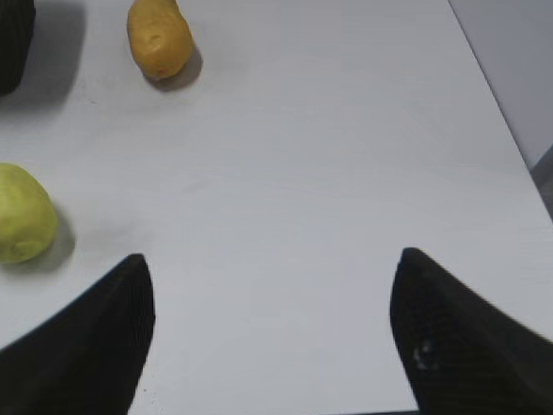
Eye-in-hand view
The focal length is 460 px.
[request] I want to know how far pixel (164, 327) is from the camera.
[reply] 323 mm
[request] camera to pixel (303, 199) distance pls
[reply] 381 mm
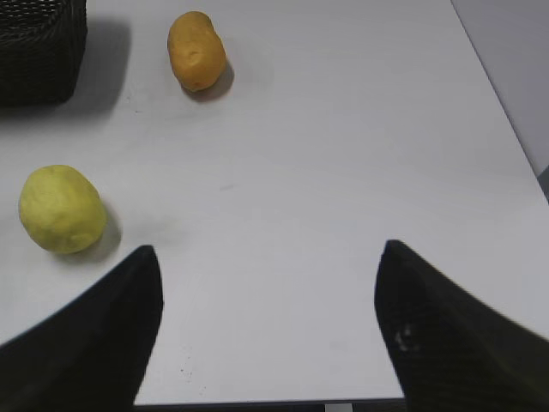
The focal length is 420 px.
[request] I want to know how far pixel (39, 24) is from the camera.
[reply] 533 mm
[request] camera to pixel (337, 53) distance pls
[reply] 504 mm
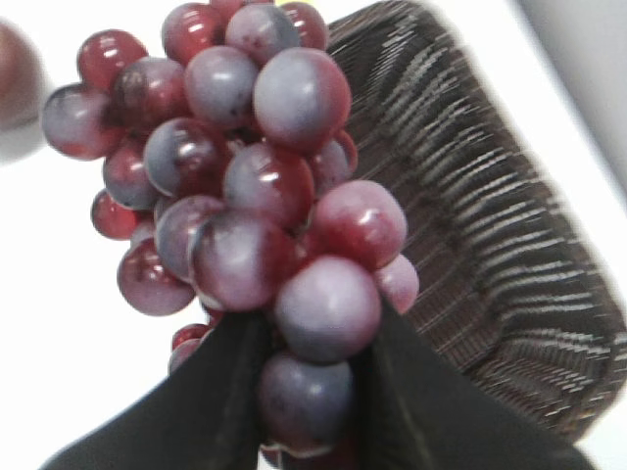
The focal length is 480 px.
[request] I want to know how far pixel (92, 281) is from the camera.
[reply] 351 mm
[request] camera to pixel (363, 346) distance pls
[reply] 88 mm
